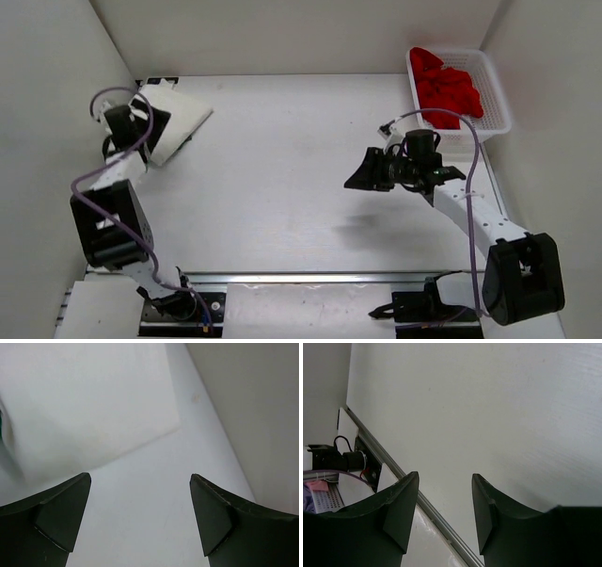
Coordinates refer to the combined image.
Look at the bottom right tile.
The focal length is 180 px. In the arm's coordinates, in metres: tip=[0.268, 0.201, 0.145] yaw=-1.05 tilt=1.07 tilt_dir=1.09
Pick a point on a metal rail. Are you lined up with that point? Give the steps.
Metal rail: at (425, 504)
Going straight down, the gripper lands at: (516, 467)
Gap right in the image ≈ -0.204 m
Gap up in the image ≈ -0.097 m
Image right, in the arm's axes = (cos(yaw), sin(yaw)) = (cos(-1.05), sin(-1.05)) = (0.498, -0.867)
Image up, in the arm's axes = (-sin(yaw), cos(yaw)) = (0.867, 0.498)
Move = gap right * image right + gap up * image up = -0.204 * (0.498, -0.867) + (-0.097) * (0.867, 0.498) = (-0.186, 0.129) m
Target = tip + move = (0.268, 0.201) + (-0.186, 0.129) = (0.082, 0.330) m
Distance to move = sqrt((-0.186)^2 + 0.129^2) = 0.226 m
Lined up (within 0.02 m)? 0.226 >= 0.02, so no
